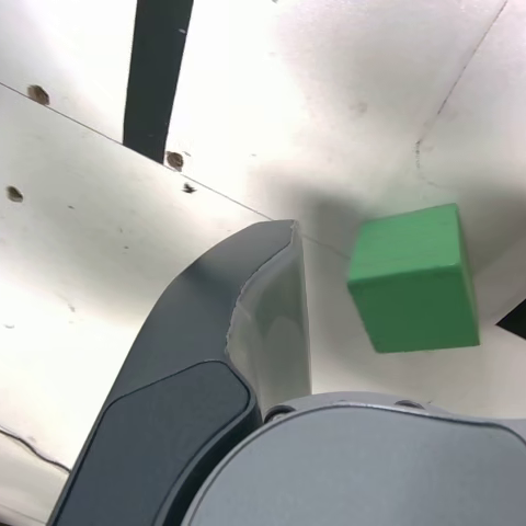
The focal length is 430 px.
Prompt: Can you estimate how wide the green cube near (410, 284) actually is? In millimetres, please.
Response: Somewhere near 40 millimeters.

